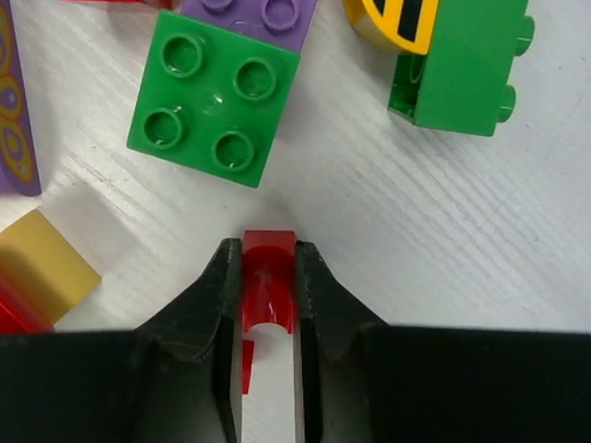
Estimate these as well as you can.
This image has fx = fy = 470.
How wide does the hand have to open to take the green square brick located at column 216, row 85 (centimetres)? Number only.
3.0
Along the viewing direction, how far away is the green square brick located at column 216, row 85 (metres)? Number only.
0.100
